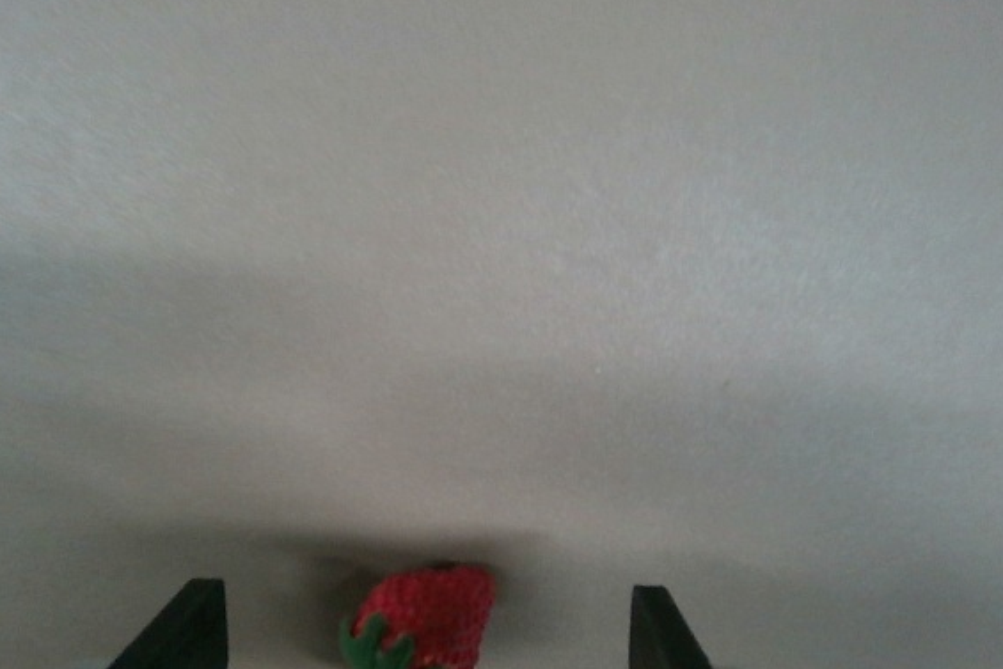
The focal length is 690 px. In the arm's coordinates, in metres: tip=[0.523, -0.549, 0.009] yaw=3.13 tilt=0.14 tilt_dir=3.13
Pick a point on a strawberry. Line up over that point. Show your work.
Strawberry: pixel (414, 639)
Going straight down, the gripper lands at: (429, 624)
Offset right in the picture ~ -0.004 m
Offset up in the picture ~ 0.002 m
Picture right, in the arm's axes = (cos(yaw), sin(yaw)) = (cos(3.13), sin(3.13)) = (-1.000, 0.012)
Picture up, in the arm's axes = (-sin(yaw), cos(yaw)) = (-0.012, -1.000)
Move = offset right * picture right + offset up * picture up = -0.004 * (-1.000, 0.012) + 0.002 * (-0.012, -1.000) = (0.004, -0.002) m
Goal = tip + move = (0.523, -0.549) + (0.004, -0.002) = (0.527, -0.551) m
Length of the move = sqrt(0.004**2 + (-0.002)**2) = 0.004 m
Lined up already (within 0.02 m)? 0.004 < 0.02, so yes
